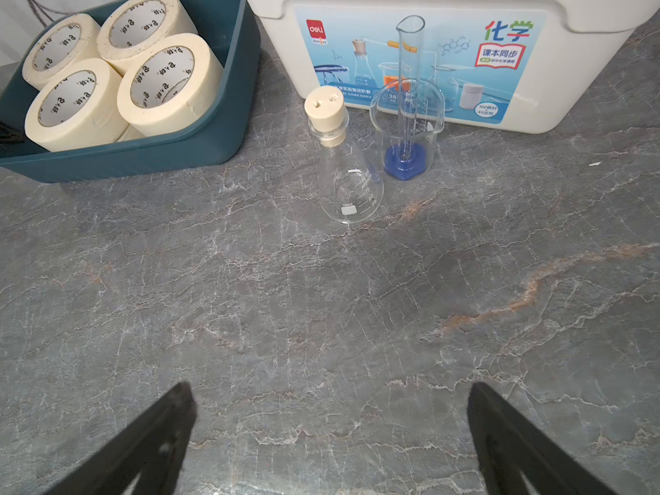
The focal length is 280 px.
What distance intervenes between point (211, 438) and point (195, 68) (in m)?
0.33

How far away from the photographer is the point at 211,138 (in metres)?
0.29

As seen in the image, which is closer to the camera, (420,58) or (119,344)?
(420,58)

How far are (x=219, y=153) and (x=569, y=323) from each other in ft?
1.17

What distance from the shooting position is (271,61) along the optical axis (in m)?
0.38

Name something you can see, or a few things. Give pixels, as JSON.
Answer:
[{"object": "corked glass flask", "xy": [347, 184]}, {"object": "measuring cylinder", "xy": [406, 128]}]

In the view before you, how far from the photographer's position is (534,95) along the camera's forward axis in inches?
8.73

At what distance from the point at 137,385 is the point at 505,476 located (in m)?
0.31

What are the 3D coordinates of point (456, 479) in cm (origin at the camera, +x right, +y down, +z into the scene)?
(8.7, 14.9, 19.7)

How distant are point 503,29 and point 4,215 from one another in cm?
65.0

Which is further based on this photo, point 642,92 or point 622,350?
point 642,92

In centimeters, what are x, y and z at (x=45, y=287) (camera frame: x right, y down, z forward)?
(-35.1, 4.5, 34.2)

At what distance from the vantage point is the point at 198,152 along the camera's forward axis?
30.9 centimetres

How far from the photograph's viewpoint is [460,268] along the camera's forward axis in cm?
24.1

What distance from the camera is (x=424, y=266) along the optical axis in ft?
0.81

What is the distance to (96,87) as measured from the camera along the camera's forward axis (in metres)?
0.32

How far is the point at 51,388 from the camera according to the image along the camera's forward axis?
0.29 meters
